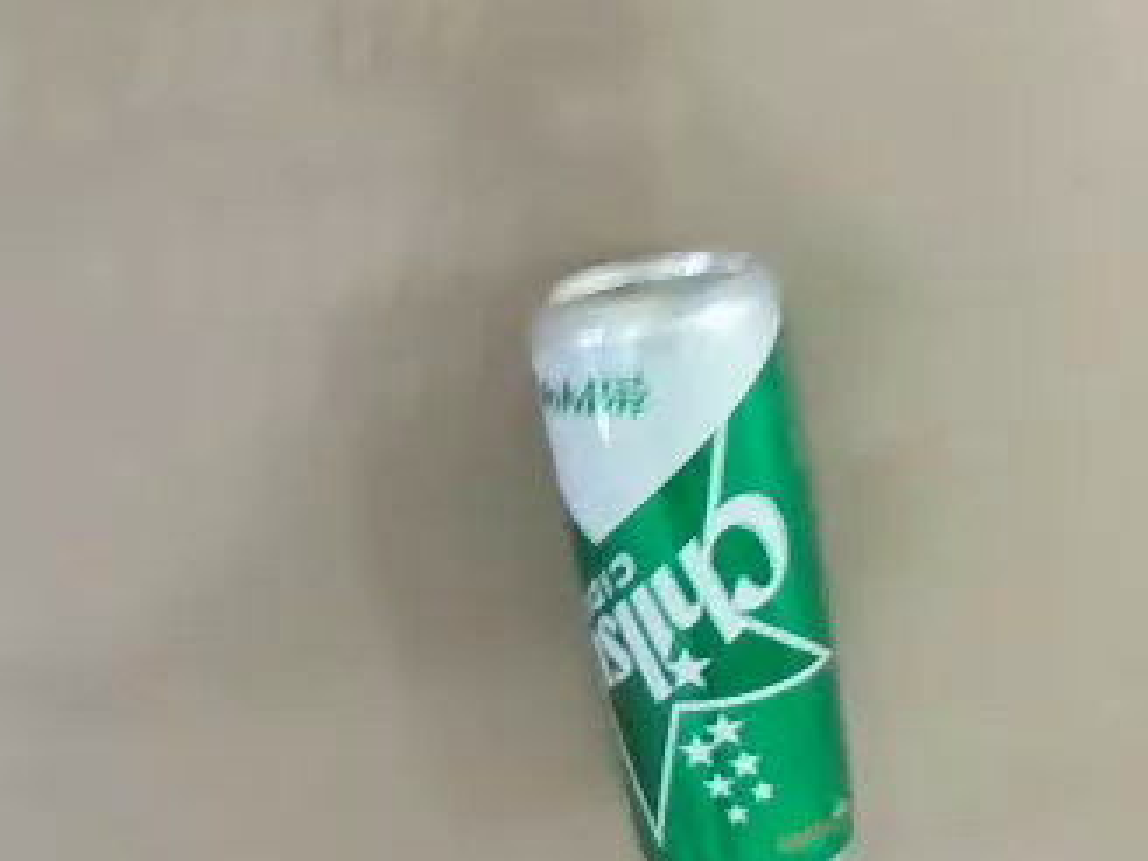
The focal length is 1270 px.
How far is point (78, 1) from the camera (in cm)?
21.7
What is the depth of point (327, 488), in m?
0.264
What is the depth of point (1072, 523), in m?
0.294
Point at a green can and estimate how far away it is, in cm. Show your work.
Pixel: (687, 586)
Opposite edges: (581, 596), (816, 556)
Size in the image = √((816 - 581)² + (596 - 556)²) = 238 px
True size ≈ 4.7 cm
Depth = focal length · true size / size in the image = 1270 · 4.7 / 238 = 25.1 cm
